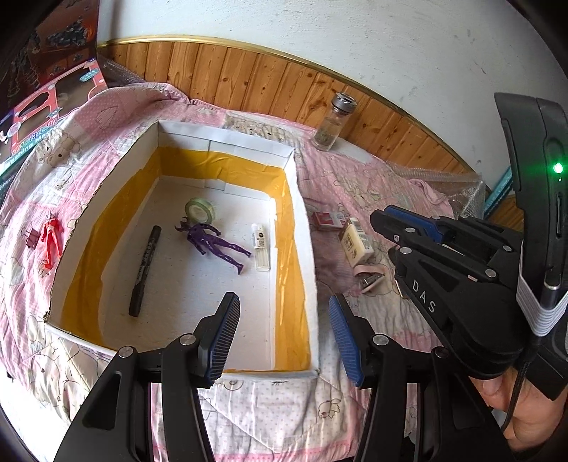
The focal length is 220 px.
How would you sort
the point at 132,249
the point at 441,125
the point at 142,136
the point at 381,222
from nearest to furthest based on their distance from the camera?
the point at 381,222 → the point at 142,136 → the point at 132,249 → the point at 441,125

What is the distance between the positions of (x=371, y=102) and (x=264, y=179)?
19.49 inches

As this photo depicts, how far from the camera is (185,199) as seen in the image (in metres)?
0.336

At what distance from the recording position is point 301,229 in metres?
0.232

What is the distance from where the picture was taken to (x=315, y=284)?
0.602ft

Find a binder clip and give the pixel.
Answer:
[32,237]

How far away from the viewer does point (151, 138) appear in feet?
0.830

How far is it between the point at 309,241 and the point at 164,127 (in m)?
0.272

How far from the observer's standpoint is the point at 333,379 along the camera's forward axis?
0.245 meters

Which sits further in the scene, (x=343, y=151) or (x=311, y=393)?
(x=343, y=151)

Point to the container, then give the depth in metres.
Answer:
[305, 256], 0.209 metres

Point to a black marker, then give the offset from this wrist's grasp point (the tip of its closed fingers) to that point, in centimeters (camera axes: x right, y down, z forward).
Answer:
(145, 272), offset (-17.9, 0.6, 10.9)

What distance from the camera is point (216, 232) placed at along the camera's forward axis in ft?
1.054

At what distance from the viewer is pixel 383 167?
706 mm

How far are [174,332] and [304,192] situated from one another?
14.17 inches

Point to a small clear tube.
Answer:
(261, 247)

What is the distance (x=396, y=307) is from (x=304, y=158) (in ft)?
1.379

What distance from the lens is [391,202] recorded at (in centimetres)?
57.9

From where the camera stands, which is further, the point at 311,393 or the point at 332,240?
the point at 332,240

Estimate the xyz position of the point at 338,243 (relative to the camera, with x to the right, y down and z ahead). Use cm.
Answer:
(10.4, 0.4, 40.2)

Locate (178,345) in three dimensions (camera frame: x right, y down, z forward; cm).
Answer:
(-4.1, 4.0, 7.0)
